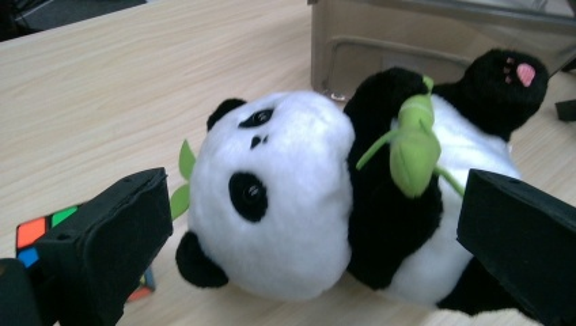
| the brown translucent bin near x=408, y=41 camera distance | 239 mm |
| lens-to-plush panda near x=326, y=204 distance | 146 mm |
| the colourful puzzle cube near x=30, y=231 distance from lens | 176 mm |
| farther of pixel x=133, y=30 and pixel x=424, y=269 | pixel x=133, y=30 |
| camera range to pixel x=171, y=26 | 396 mm |
